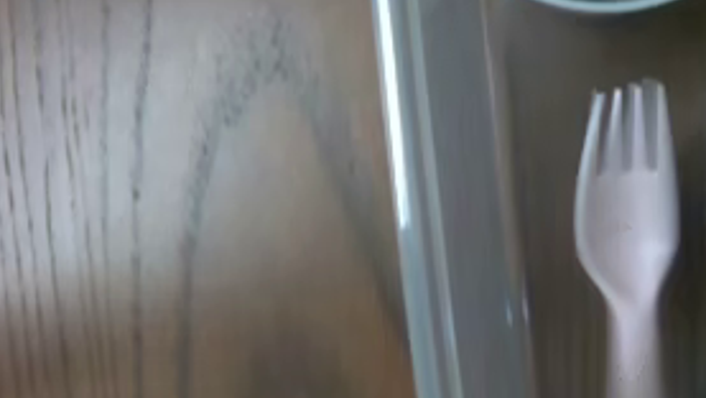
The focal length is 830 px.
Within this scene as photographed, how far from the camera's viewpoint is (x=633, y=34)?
0.757 ft

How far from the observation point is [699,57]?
226 millimetres

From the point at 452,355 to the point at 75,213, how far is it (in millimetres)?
126

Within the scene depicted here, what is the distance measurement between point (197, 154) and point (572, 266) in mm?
119

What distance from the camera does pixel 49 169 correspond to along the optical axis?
282mm

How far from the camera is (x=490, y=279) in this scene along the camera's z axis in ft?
0.81

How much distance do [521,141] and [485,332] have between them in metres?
0.06

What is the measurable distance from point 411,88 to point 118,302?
0.12 m

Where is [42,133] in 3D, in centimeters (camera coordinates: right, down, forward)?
(-9.3, -2.0, 28.2)

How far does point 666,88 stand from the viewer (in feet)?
0.75

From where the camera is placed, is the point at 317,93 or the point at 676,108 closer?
the point at 676,108

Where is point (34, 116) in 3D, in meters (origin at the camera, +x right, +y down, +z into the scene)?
(-0.095, -0.025, 0.282)

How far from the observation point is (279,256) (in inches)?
10.41

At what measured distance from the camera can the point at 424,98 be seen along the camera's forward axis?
24.9 centimetres

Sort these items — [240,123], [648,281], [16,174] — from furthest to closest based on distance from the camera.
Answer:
[16,174] > [240,123] > [648,281]

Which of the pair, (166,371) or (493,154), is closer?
(493,154)

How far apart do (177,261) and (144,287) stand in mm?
14

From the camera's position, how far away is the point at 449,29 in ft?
0.81

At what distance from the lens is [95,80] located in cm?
27.6

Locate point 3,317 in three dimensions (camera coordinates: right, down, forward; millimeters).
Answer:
(-108, 38, 290)

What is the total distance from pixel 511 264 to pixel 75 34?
0.494 ft

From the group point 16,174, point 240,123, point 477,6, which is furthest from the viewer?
point 16,174

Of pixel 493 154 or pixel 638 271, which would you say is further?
pixel 493 154
